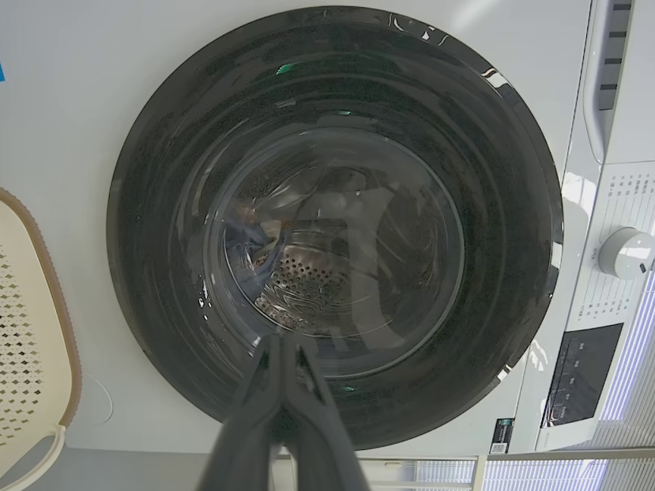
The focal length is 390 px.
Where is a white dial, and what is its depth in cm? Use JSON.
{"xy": [629, 247], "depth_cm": 38.8}
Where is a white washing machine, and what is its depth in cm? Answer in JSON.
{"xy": [218, 135], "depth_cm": 36.9}
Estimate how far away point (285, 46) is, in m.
0.321
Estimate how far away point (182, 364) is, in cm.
44.9
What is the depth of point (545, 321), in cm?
43.2
